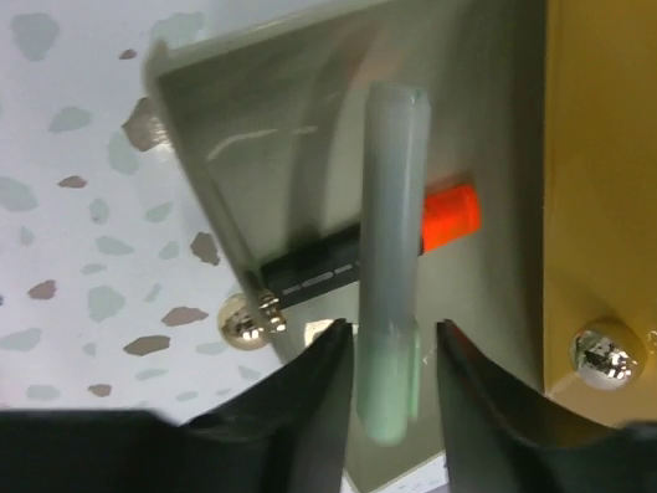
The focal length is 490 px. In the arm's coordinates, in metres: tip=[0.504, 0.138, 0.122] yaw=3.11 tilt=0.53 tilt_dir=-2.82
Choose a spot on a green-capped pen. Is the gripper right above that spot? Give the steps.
Green-capped pen: pixel (395, 209)
Going straight down, the gripper lands at: (291, 187)
Offset right in the image ~ -0.001 m
Offset up in the image ~ 0.044 m, ignoring height (the point only appears below the landing spot because of the viewpoint)
Image right, in the arm's axes = (cos(yaw), sin(yaw)) = (cos(3.11), sin(3.11)) = (-1.000, 0.032)
Image up, in the arm's axes = (-sin(yaw), cos(yaw)) = (-0.032, -1.000)
Move = offset right * image right + offset up * image up = -0.001 * (-1.000, 0.032) + 0.044 * (-0.032, -1.000) = (0.000, -0.044) m
Goal = tip + move = (0.504, 0.138) + (0.000, -0.044) = (0.504, 0.094) m
Distance to move = sqrt(0.000**2 + (-0.044)**2) = 0.044 m
Lined up (within 0.02 m)? 0.044 >= 0.02, so no
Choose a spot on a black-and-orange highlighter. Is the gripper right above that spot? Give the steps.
Black-and-orange highlighter: pixel (311, 268)
Going straight down, the gripper lands at: (291, 187)
Offset right in the image ~ -0.005 m, ignoring height (the point only appears right of the landing spot because of the viewpoint)
Offset up in the image ~ -0.023 m
Image right, in the arm's axes = (cos(yaw), sin(yaw)) = (cos(3.11), sin(3.11)) = (-1.000, 0.032)
Image up, in the arm's axes = (-sin(yaw), cos(yaw)) = (-0.032, -1.000)
Move = offset right * image right + offset up * image up = -0.005 * (-1.000, 0.032) + (-0.023) * (-0.032, -1.000) = (0.006, 0.023) m
Goal = tip + move = (0.504, 0.138) + (0.006, 0.023) = (0.510, 0.161) m
Distance to move = sqrt(0.006**2 + 0.023**2) = 0.024 m
Lined up (within 0.02 m)? 0.024 >= 0.02, so no
